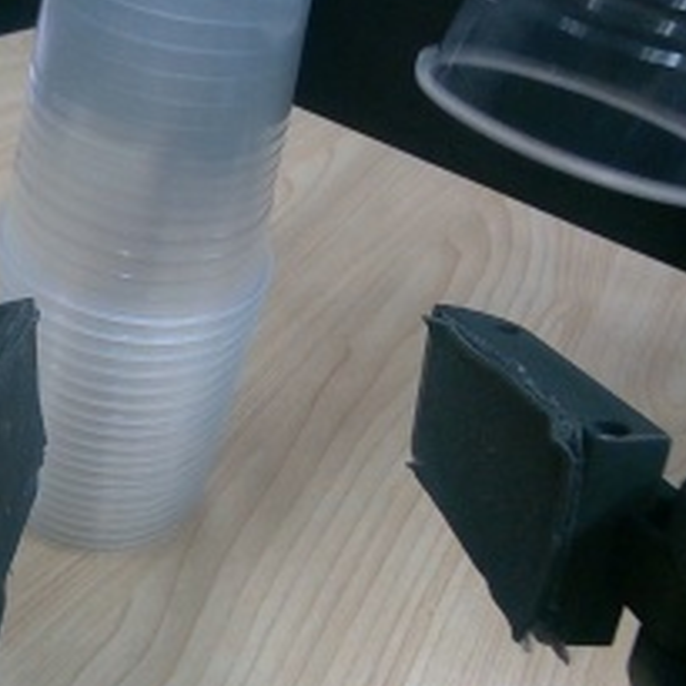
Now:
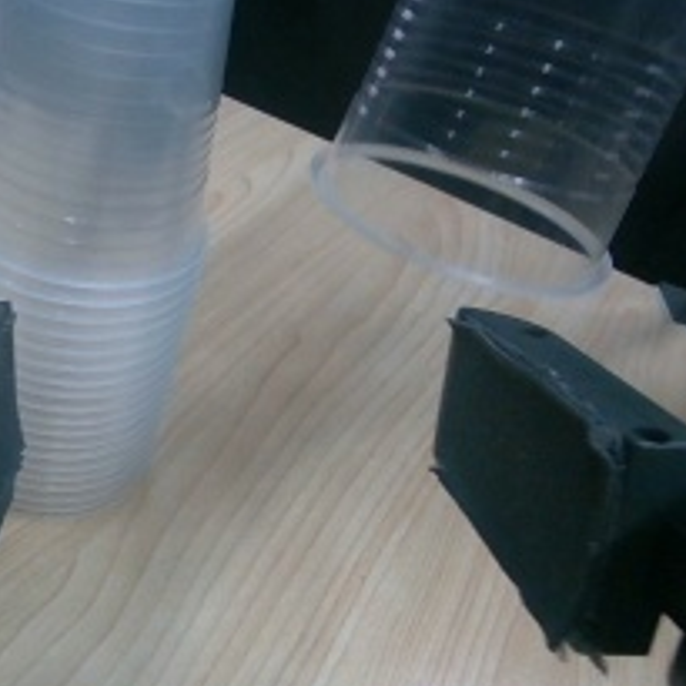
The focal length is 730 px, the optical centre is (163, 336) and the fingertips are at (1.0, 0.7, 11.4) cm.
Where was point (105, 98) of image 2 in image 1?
[163, 125]
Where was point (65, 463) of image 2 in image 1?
[117, 500]
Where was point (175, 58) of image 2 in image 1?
[242, 81]
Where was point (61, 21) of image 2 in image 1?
[121, 44]
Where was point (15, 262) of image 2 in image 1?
[65, 295]
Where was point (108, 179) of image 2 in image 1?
[166, 209]
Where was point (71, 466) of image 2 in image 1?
[124, 503]
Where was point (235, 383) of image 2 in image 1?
[288, 400]
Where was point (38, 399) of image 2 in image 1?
[89, 435]
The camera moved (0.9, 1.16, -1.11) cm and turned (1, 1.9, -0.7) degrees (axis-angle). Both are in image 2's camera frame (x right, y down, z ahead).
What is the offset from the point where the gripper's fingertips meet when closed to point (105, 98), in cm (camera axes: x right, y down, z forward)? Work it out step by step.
Match in image 1: (163, 125)
Lens distortion: small
Corrected for the turn = (163, 125) rotated by (-1, -1.9, 0.7) degrees = (141, 139)
Parallax in y = 139 - 98 = 41 px
Pixels from centre = 139 - 336 = -197 px
Depth = (focal length × move down - pixels from centre × move ahead) / parallax = (730 × 1.16 - (-197) × (-1.11)) / 41 = (846.8 - 218.67) / 41 = 628.13 / 41 = 15.3 cm
Right of the camera = (x - centre x) × depth / focal length = (105 - 163) × 15.3 / 730 = -1.2 cm
Down from the camera = (y - centre y) × depth / focal length = (98 - 336) × 15.3 / 730 = -5.0 cm
From the fingertips = (right, down, depth) - fingertips = (-1.2, -5.0, 15.3) - (1.0, 0.7, 11.4) = (-2.2, -5.7, 3.9) cm
Between the fingers? no
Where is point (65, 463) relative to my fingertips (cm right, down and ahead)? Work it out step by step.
Match in image 1: (117, 500)
Lens distortion: small
Corrected for the turn = (117, 500) rotated by (-1, -1.9, 0.7) degrees = (90, 513)
Parallax in y = 513 - 463 = 50 px
Pixels from centre = 513 - 336 = 177 px
Depth = (focal length × move down - pixels from centre × move ahead) / parallax = (730 × 1.16 - 177 × (-1.11)) / 50 = (846.8 - (-196.47)) / 50 = 1043.27 / 50 = 20.9 cm
Right of the camera = (x - centre x) × depth / focal length = (65 - 163) × 20.9 / 730 = -2.8 cm
Down from the camera = (y - centre y) × depth / focal length = (463 - 336) × 20.9 / 730 = 3.6 cm
From the fingertips = (right, down, depth) - fingertips = (-2.8, 3.6, 20.9) - (1.0, 0.7, 11.4) = (-3.8, 2.9, 9.5) cm
Between the fingers? no
